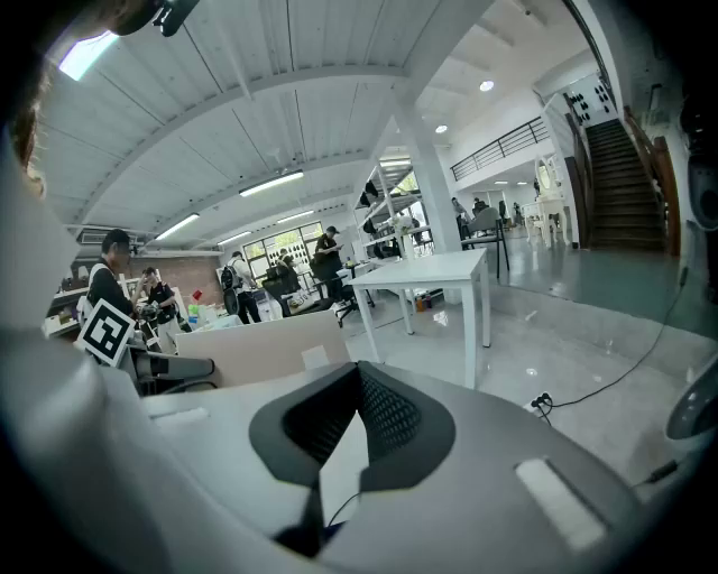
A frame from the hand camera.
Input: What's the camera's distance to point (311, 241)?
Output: 4983 millimetres
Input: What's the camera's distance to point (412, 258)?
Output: 1315 millimetres
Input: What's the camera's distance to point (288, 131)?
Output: 1820 millimetres
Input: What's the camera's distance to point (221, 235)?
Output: 4211 millimetres
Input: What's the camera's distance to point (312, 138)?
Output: 2152 millimetres
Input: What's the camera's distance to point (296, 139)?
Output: 2058 millimetres
